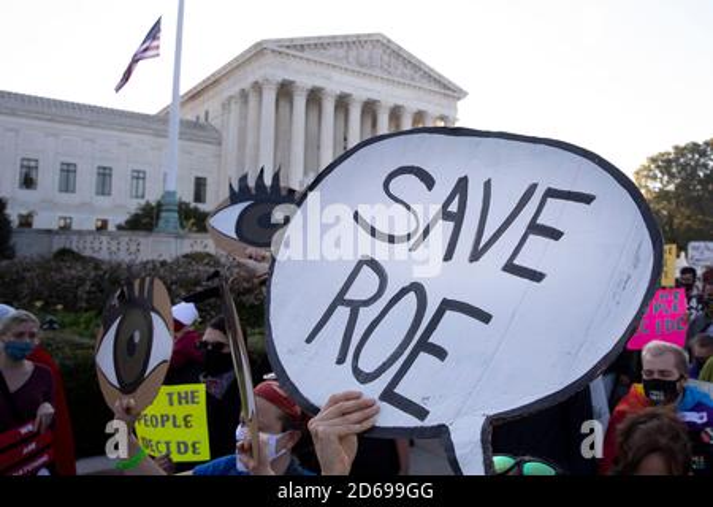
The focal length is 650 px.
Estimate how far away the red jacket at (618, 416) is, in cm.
280.9
